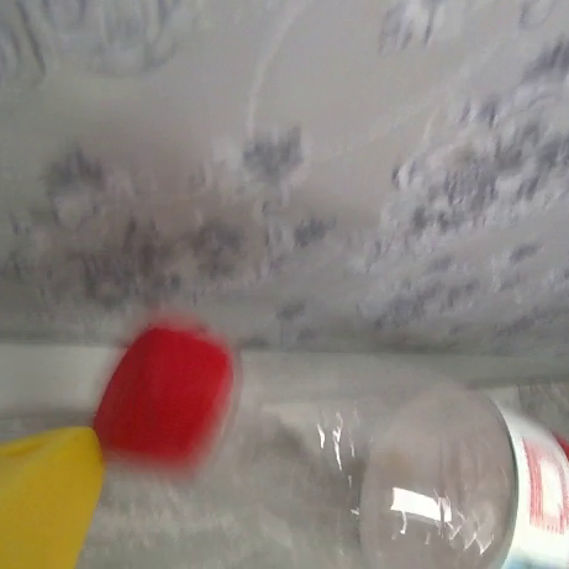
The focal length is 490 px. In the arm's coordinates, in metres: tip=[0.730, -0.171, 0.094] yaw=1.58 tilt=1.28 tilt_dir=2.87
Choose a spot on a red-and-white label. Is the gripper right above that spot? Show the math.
Red-and-white label: pixel (556, 531)
Going straight down, the gripper lands at: (183, 518)
Gap right in the picture ≈ 0.084 m
Gap up in the picture ≈ 0.000 m
Picture right, in the arm's axes = (cos(yaw), sin(yaw)) = (cos(1.58), sin(1.58)) = (-0.009, 1.000)
Picture up, in the arm's axes = (-sin(yaw), cos(yaw)) = (-1.000, -0.009)
Move = gap right * picture right + gap up * picture up = 0.084 * (-0.009, 1.000) + 0.000 * (-1.000, -0.009) = (-0.001, 0.084) m
Goal = tip + move = (0.730, -0.171) + (-0.001, 0.084) = (0.729, -0.087) m
Distance to move = sqrt((-0.001)^2 + 0.084^2) = 0.084 m
Lined up (within 0.02 m)? 0.084 >= 0.02, so no
